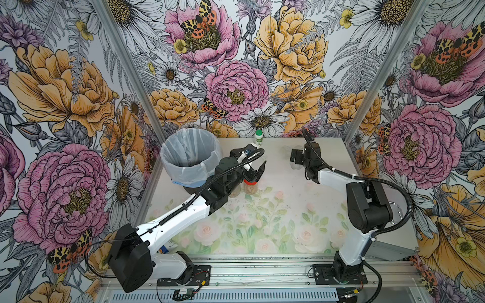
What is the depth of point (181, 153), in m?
0.924
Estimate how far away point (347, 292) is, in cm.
72.5
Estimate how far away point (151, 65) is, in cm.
90.9
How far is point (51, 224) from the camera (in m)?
0.553
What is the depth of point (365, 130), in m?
1.088
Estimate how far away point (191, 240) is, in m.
0.839
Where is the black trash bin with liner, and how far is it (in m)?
(190, 156), 0.982 m
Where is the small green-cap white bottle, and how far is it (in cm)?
(259, 133), 114.9 cm
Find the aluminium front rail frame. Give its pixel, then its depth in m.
(233, 281), 0.745 m
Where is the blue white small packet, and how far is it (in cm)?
(162, 250), 78.7 cm
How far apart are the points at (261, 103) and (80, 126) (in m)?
0.792
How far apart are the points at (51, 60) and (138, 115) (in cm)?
44.7
